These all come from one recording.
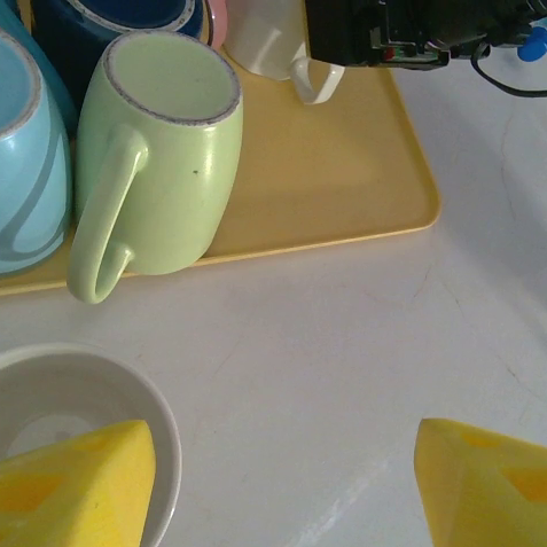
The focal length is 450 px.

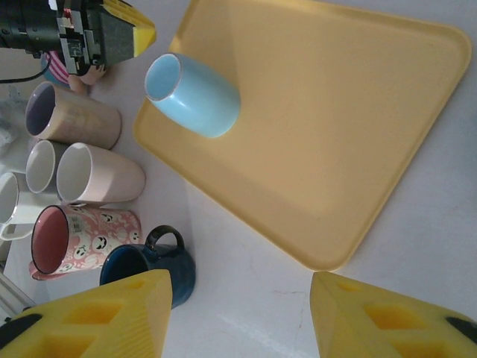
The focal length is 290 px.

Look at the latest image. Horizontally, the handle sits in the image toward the left.
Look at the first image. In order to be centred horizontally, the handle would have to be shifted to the right.
